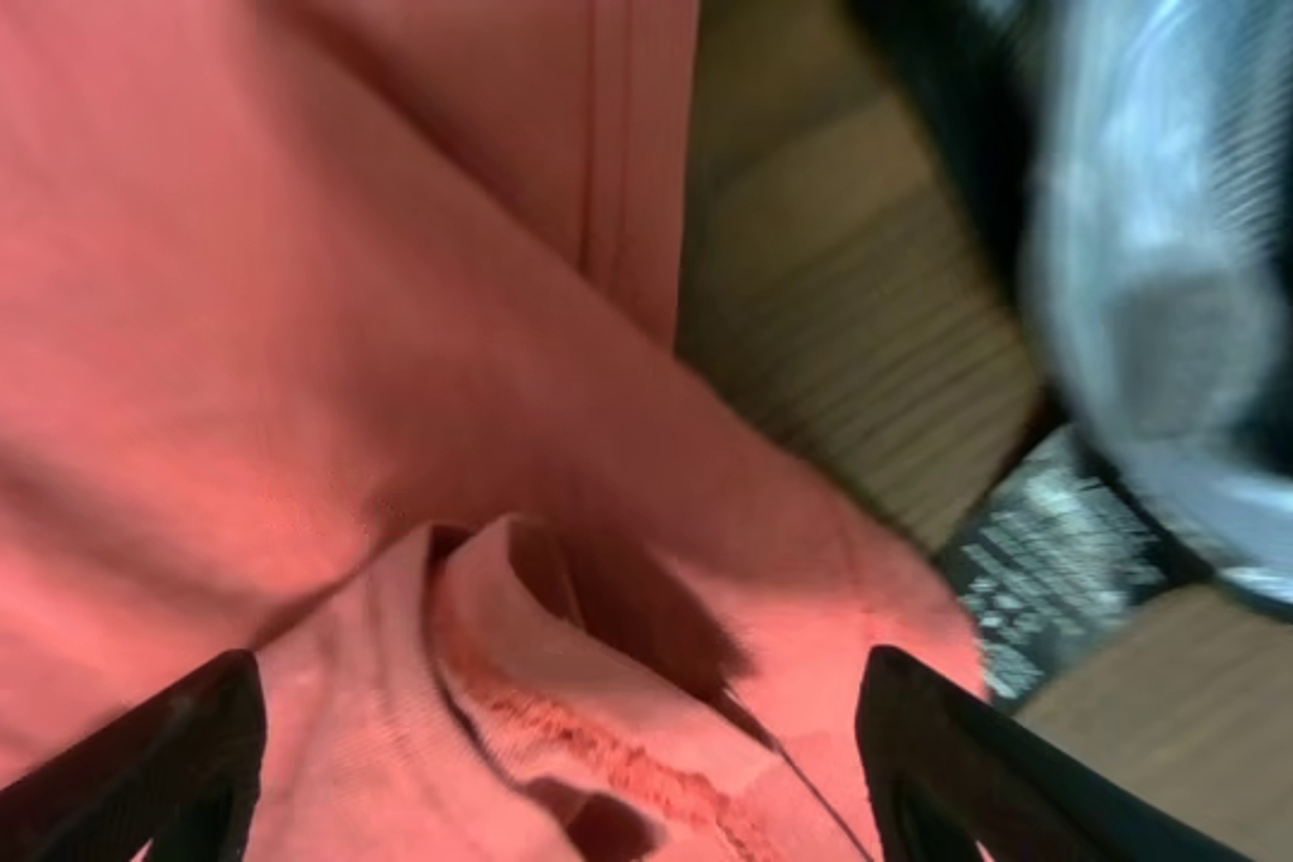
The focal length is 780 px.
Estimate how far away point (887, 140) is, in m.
0.13
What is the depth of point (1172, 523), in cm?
11.4
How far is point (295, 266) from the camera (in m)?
0.14
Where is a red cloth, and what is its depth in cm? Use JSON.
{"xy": [240, 247], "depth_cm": 13.7}
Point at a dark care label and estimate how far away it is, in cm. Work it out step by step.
Position in the image: (1059, 554)
Edges: (999, 484), (1103, 637)
Apparent size = sqrt((1103 - 999)^2 + (637 - 484)^2) = 185 px
Physical size ≈ 3.2 cm
Distance = focal length * physical size / apparent size = 780 * 3.2 / 185 = 13.5 cm
